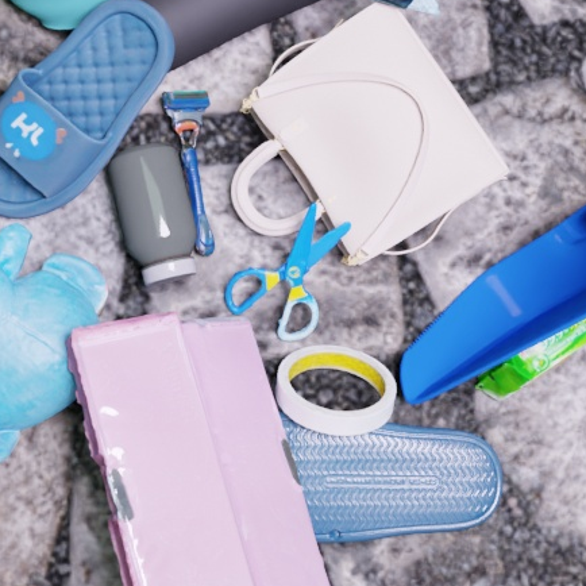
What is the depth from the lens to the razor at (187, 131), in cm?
103.2
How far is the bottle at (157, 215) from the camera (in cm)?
100.1
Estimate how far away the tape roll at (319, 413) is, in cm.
98.3
